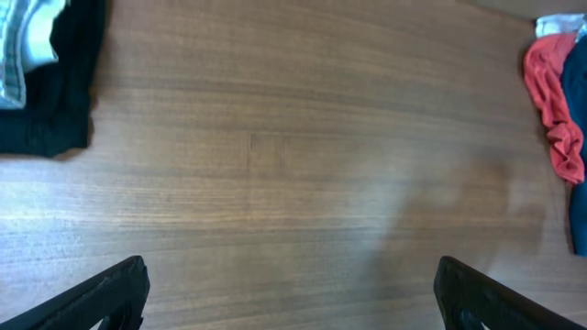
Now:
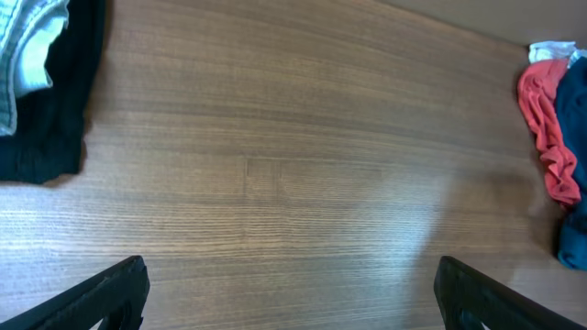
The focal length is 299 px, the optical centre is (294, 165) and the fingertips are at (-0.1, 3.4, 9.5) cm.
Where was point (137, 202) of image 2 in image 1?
[144, 175]
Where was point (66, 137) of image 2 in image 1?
[73, 112]
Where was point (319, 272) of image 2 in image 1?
[322, 243]
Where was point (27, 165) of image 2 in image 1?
[38, 139]
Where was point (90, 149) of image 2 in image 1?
[97, 125]
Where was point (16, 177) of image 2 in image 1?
[27, 150]
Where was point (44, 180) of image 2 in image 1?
[54, 153]
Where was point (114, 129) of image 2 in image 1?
[119, 105]
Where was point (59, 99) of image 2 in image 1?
[65, 75]
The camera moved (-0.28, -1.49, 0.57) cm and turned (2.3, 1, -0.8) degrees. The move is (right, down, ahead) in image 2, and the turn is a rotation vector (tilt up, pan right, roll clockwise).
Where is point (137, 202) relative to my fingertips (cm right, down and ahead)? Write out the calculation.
Match in image 1: (144, 175)
Lens distortion: small
Without the rotation = (144, 175) rotated by (-2.3, -1, 0.8) degrees = (137, 185)
Parallax in y = 185 - 202 = -17 px
Pixels from centre = 185 - 165 = 20 px
Depth = (focal length · move down - pixels from centre · move ahead) / parallax = (299 · (-1.49) - 20 · 0.57) / (-17) = (-445.51 - 11.4) / (-17) = -456.91 / (-17) = 26.9 cm
Right of the camera ≈ -14.3 cm
Down from the camera ≈ 3.3 cm
Offset = (right, down, depth) - fingertips = (-14.3, 3.3, 26.9) - (-0.1, 3.4, 9.5) = (-14.2, -0.1, 17.4) cm
Between the fingers? no
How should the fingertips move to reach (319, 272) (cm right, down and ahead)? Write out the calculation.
Match in image 1: (322, 243)
Lens distortion: small
Without the rotation = (322, 243) rotated by (-2.3, -1, 0.8) degrees = (316, 256)
Parallax in y = 256 - 272 = -16 px
Pixels from centre = 256 - 165 = 91 px
Depth = (focal length · move down - pixels from centre · move ahead) / parallax = (299 · (-1.49) - 91 · 0.57) / (-16) = (-445.51 - 51.87) / (-16) = -497.38 / (-16) = 31.1 cm
Right of the camera = (x - centre x) · depth / focal length = (319 - 294) · 31.1 / 299 = 2.6 cm
Down from the camera = (y - centre y) · depth / focal length = (272 - 165) · 31.1 / 299 = 11.1 cm
Offset = (right, down, depth) - fingertips = (2.6, 11.1, 31.1) - (-0.1, 3.4, 9.5) = (2.7, 7.7, 21.6) cm
Between the fingers? no
